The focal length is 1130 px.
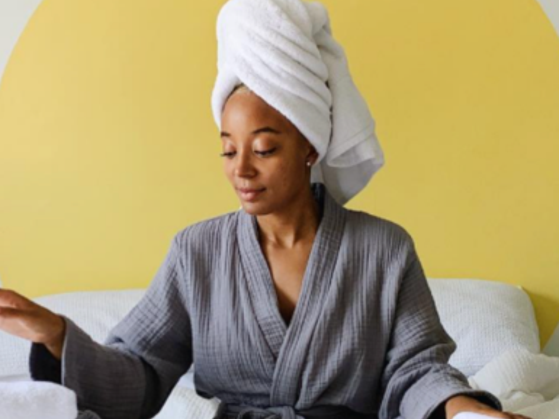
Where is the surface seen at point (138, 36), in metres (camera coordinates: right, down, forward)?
(-0.38, -0.46, 3.05)

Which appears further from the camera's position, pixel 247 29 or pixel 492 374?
pixel 492 374

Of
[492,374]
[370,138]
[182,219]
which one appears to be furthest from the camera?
[182,219]

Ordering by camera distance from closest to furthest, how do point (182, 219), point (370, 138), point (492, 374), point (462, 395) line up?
1. point (462, 395)
2. point (370, 138)
3. point (492, 374)
4. point (182, 219)

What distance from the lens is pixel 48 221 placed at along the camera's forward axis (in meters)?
3.06

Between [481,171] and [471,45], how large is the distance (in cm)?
33

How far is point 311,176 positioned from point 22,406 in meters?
0.76

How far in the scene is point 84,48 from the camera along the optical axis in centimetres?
306

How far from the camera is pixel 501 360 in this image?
240 centimetres

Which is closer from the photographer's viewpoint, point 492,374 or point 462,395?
point 462,395

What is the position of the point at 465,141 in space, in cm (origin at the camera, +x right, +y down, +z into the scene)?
(49, -18, 299)

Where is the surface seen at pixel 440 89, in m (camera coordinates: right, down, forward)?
(0.42, -0.32, 3.00)

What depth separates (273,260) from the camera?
6.49ft

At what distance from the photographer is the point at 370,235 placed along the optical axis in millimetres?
1954

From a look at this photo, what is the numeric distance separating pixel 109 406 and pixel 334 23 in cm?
150

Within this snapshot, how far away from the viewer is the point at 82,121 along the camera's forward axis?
305cm

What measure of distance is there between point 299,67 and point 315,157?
6.8 inches

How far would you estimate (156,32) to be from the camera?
304 centimetres

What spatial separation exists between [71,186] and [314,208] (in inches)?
47.2

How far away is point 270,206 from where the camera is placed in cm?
189

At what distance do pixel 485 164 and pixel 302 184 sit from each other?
3.77ft

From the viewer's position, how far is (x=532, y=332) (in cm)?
268

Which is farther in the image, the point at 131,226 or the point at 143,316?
the point at 131,226
